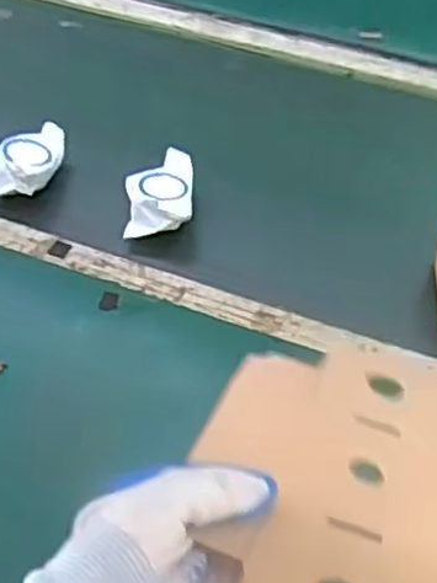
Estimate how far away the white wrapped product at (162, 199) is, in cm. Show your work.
Endpoints: (169, 147), (169, 232)
Physical span ≈ 9.6 cm
Span in the image = 232 − 147 = 85 px
Focal length ≈ 780 px
Depth = focal length × physical span ÷ span in the image = 780 × 9.6 ÷ 85 = 88.1 cm
